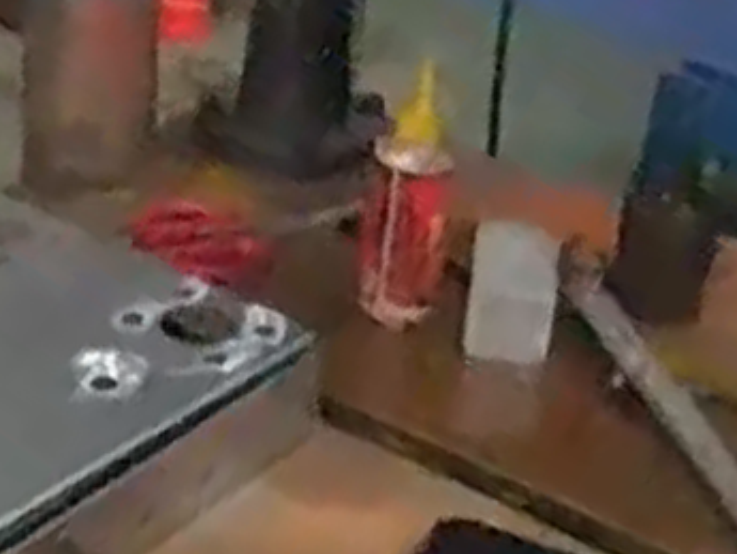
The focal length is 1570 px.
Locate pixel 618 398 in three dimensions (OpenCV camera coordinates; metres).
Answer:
(0.118, 0.057, 0.741)

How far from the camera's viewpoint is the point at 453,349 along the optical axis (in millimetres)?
768

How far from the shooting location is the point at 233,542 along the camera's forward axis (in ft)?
2.02

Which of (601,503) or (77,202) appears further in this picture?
(77,202)

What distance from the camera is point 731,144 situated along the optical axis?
128.8 centimetres

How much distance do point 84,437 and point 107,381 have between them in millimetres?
23

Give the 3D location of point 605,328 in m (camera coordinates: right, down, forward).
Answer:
(0.113, 0.024, 0.744)

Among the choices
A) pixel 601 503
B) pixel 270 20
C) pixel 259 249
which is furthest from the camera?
pixel 270 20

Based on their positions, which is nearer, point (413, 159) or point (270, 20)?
point (413, 159)

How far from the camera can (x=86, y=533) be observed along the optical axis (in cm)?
60.3

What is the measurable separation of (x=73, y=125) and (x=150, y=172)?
0.05m

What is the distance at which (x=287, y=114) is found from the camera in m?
0.94

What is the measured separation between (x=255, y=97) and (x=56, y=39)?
0.439ft

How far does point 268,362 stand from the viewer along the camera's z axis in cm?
65.4

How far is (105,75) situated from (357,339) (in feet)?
0.74

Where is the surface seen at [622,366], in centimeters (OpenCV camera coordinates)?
(11.9, 4.2, 73.4)

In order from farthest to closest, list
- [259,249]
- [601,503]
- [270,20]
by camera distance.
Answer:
[270,20]
[259,249]
[601,503]

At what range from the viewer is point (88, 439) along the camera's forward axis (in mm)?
618

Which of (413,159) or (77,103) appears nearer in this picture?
(413,159)

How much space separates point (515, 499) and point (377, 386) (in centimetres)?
11.8

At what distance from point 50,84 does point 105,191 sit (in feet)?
0.22

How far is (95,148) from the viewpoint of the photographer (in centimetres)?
89.4

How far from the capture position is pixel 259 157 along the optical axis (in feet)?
3.10
